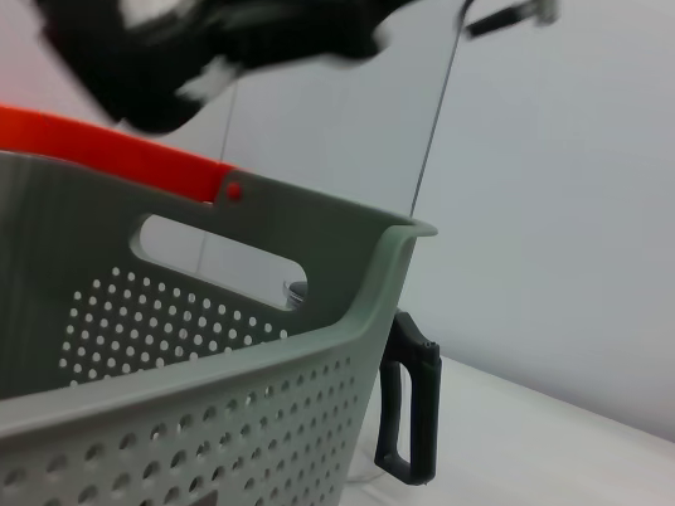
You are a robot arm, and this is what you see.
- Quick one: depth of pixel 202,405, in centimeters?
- 20.1 cm
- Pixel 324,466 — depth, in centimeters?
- 30.0 cm
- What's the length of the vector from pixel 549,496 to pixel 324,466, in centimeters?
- 34.2 cm
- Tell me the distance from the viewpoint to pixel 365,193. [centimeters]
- 86.5 cm
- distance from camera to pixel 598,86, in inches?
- 33.3 in
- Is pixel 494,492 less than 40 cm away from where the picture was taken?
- No
